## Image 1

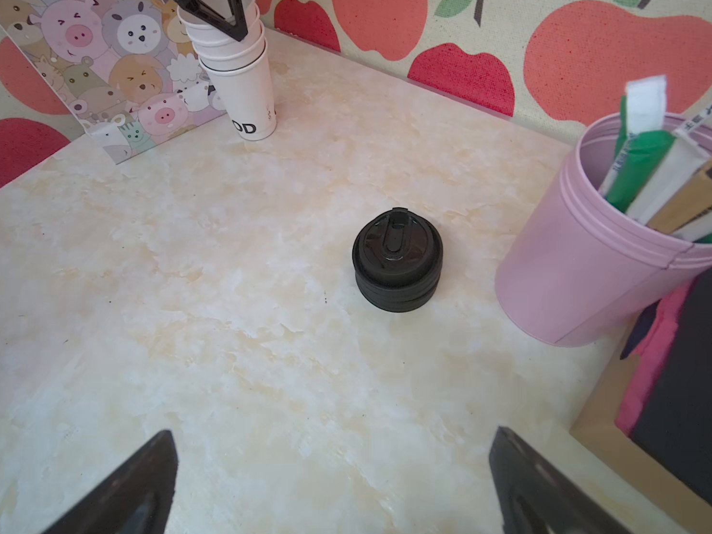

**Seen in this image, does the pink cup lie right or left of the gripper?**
right

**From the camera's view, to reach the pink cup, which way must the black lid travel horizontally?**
right

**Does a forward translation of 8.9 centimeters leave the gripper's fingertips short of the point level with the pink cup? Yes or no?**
yes

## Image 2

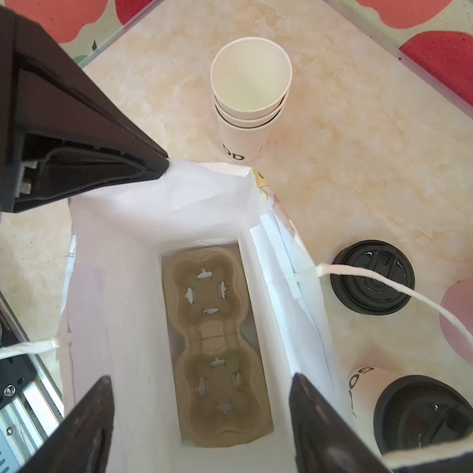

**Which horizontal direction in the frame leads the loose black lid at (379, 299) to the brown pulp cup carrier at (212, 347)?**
left

